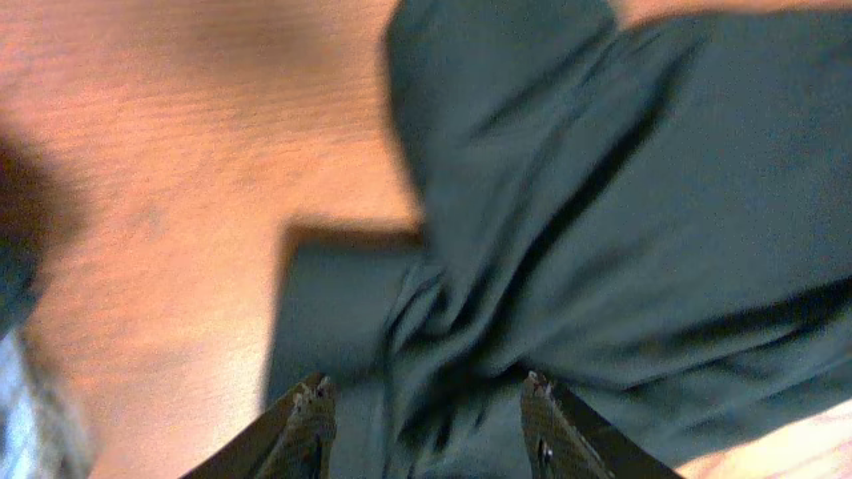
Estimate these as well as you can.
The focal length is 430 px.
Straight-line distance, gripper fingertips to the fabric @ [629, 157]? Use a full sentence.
The gap from the gripper tips to the fabric @ [629, 157] is around 25.7 centimeters.
